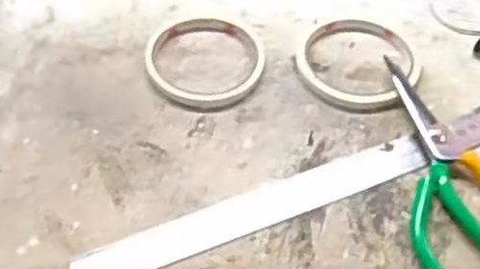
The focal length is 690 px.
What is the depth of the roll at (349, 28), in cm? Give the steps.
Endpoints: (294, 67), (420, 68)
Physical span: about 9.3 cm
Span in the image = sqrt((420 - 294)^2 + (68 - 67)^2) = 126 px
Depth = focal length * physical span / span in the image = 690 * 9.3 / 126 = 50.9 cm
